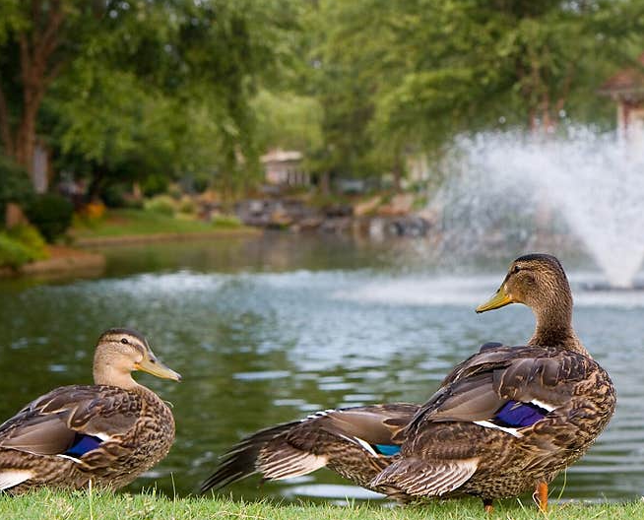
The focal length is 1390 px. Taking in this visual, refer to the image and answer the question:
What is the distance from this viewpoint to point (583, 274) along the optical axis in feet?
99.6

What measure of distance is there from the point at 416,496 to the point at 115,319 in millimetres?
17534

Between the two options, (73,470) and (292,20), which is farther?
(292,20)

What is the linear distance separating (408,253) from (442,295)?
55.6 feet

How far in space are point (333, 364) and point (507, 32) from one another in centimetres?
2945

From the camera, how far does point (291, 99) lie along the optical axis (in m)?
79.9

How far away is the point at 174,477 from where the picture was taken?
10.6 meters

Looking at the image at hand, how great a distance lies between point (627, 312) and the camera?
22.1 metres

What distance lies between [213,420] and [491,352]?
23.3ft

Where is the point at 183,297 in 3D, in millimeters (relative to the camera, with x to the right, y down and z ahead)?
(-2791, 765, 27987)

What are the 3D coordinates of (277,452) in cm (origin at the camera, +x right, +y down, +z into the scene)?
(-22, 95, 683)

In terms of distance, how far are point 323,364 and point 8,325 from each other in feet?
23.8

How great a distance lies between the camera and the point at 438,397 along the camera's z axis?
644 centimetres

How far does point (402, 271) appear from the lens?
33.7m

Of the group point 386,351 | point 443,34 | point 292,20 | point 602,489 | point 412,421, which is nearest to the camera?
point 412,421

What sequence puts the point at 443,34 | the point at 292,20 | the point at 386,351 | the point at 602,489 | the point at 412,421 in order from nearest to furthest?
the point at 412,421 → the point at 602,489 → the point at 386,351 → the point at 292,20 → the point at 443,34

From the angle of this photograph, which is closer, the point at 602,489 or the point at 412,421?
the point at 412,421

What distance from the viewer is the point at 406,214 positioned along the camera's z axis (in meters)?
75.9

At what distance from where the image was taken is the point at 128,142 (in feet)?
145

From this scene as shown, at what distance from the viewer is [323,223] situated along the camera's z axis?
2805 inches

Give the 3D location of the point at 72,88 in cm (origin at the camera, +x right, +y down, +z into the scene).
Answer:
(-731, -503, 4076)

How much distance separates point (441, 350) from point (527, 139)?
2935 cm
